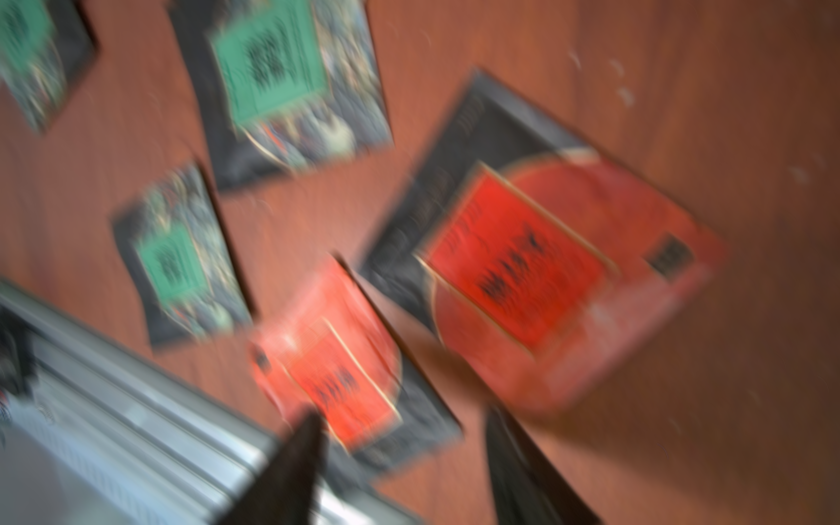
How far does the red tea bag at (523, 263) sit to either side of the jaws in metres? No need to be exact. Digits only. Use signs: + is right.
+0.04
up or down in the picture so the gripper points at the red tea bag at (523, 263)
up
